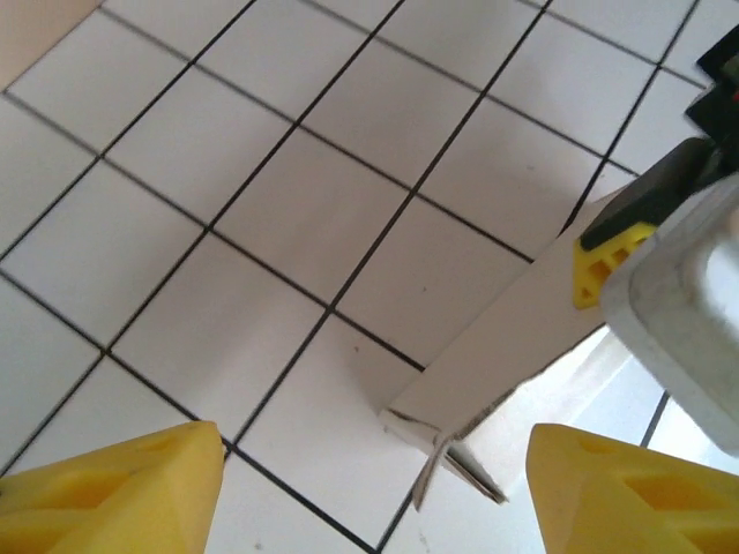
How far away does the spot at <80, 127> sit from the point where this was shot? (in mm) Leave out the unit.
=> 330
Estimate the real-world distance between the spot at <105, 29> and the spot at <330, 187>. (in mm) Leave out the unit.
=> 229
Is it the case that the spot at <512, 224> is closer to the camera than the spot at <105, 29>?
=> Yes.
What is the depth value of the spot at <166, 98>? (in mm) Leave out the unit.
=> 338
